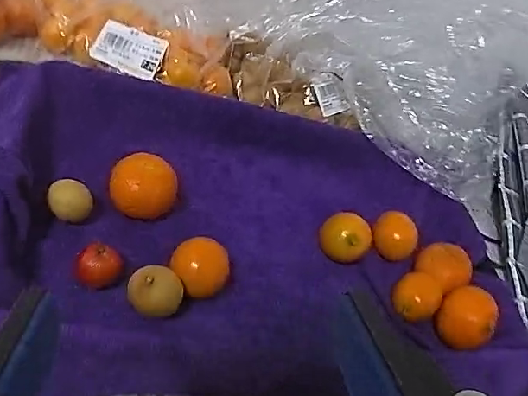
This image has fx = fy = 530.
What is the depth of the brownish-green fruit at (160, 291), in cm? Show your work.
Physical span ≈ 2.8 cm
Edges: (127, 291), (183, 291)
Span in pixels = 183 - 127 = 56 px
Distance from the camera = focal length × physical span / span in pixels = 530 × 2.8 / 56 = 26.5 cm
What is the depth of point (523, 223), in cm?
40.4
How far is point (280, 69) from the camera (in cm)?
44.7
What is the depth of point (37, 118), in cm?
31.7
